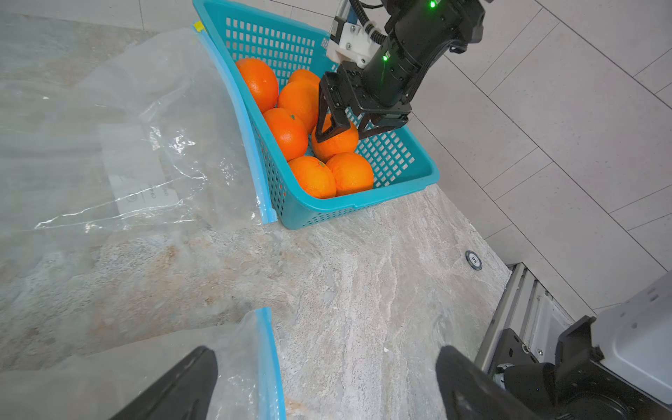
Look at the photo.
- How far forward must the end effector still travel before its fingertips come level with the zip strip located at [271, 363]?
- About 7.4 cm.
- How far are the gripper fingertips from the orange located at [336, 143]?
- About 28.2 cm.
- For the fingers to point straight at the zip strip located at [271, 363], how much horizontal and vertical travel is needed?
- 5.4 cm left and 12.4 cm down.
